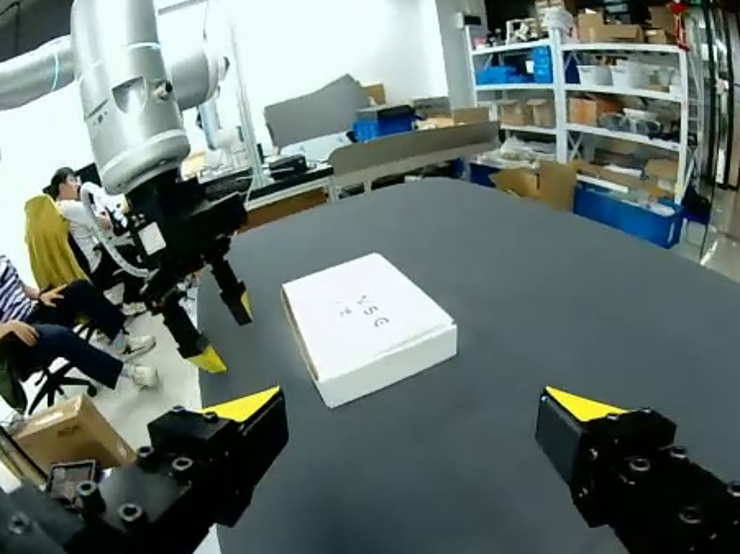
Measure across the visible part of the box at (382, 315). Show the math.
Real size ≈ 13.8 cm
Endpoints: (301, 349), (428, 297)
Size in pixels = sqrt((428 - 301)^2 + (349 - 297)^2) = 137 px
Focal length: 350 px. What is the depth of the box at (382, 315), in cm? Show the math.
Depth = focal length * real size / size in pixels = 350 * 13.8 / 137 = 35.3 cm
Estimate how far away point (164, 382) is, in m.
1.362
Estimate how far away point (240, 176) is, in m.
1.346
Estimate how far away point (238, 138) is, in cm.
151.7
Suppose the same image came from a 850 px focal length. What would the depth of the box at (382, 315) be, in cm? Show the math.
Depth = focal length * real size / size in pixels = 850 * 13.8 / 137 = 85.6 cm
